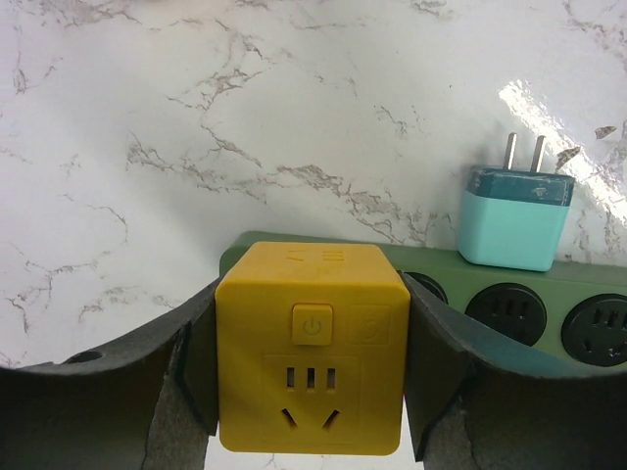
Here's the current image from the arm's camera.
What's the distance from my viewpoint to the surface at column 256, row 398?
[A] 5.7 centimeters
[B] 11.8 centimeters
B
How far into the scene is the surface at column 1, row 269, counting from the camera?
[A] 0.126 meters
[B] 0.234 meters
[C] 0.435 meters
B
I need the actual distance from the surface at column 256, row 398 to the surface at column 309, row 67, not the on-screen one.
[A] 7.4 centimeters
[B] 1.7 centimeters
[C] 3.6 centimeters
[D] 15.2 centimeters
D
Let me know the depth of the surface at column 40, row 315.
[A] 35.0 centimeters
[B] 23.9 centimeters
B
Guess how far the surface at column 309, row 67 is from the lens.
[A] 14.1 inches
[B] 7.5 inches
B
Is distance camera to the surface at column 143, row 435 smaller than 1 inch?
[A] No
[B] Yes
A
